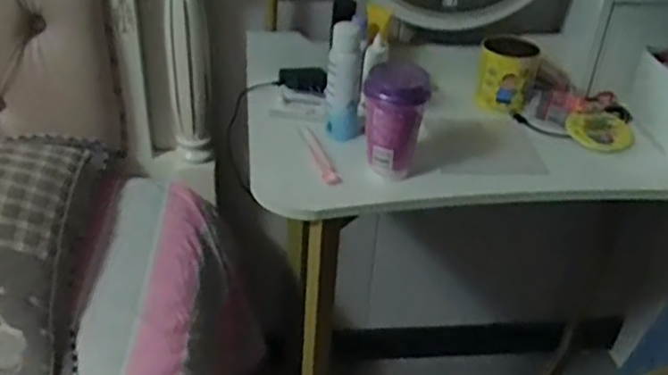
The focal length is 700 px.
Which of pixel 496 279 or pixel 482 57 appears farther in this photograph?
pixel 496 279

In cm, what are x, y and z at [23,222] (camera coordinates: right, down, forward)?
(-41.3, 4.7, 93.6)

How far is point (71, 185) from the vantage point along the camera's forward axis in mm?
1045

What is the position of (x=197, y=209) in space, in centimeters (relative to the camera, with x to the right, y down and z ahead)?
(-22.9, 3.7, 118.1)

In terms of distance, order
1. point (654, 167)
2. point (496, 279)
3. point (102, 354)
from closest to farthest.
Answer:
point (102, 354), point (654, 167), point (496, 279)

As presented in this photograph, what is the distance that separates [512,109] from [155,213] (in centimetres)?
57.2

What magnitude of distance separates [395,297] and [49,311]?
0.81m

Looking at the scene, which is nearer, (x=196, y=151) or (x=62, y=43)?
(x=62, y=43)

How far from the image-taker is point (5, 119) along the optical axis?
1113 millimetres

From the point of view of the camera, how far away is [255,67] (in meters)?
1.11

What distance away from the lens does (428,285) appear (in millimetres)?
1495

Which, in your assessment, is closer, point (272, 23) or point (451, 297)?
point (272, 23)

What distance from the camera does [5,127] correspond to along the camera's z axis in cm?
112.0

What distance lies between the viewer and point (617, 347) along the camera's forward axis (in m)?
1.67

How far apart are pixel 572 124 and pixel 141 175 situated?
0.71 meters

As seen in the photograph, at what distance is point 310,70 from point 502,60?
283 millimetres

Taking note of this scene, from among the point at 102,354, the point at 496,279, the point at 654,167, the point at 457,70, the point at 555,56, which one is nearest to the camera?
the point at 102,354

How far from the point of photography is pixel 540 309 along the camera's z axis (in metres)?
1.53

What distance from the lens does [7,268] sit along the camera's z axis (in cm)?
88.2

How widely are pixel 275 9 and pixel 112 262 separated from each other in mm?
447

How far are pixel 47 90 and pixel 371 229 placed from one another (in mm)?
627

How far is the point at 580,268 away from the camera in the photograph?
1.37 metres

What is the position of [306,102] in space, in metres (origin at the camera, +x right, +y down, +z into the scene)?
(-0.039, -0.123, 1.014)
